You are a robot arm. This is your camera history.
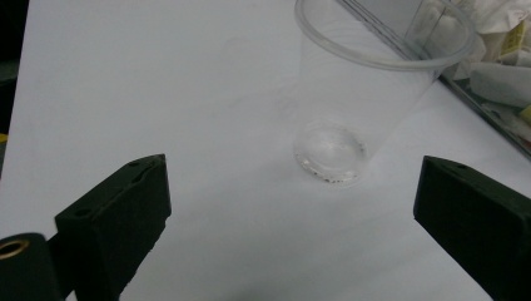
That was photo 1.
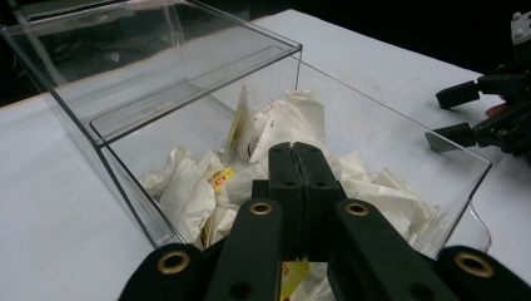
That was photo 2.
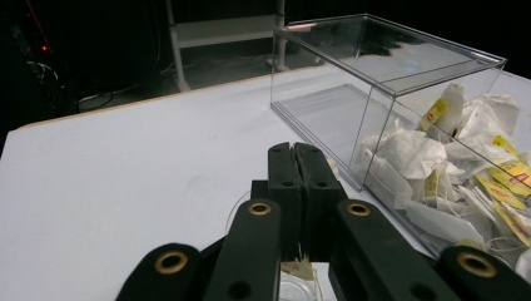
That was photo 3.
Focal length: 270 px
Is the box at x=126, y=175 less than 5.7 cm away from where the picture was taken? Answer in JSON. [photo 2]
{"result": false}
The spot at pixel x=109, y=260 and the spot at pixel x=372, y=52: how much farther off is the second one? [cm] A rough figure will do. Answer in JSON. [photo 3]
{"result_cm": 18}
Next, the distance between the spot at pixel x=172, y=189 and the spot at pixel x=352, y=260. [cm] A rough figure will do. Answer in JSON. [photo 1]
{"result_cm": 11}
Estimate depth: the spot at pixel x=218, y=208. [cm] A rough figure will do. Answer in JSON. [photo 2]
{"result_cm": 16}
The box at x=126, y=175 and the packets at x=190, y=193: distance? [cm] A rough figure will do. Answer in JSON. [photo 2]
{"result_cm": 4}
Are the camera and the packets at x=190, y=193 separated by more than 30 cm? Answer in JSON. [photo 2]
{"result": false}
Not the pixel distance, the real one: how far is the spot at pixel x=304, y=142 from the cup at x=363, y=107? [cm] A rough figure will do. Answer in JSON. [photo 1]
{"result_cm": 5}
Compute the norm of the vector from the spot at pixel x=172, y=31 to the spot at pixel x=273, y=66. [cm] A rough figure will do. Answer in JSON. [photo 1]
{"result_cm": 11}
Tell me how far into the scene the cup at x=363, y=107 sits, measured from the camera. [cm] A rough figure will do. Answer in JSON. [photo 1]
{"result_cm": 12}
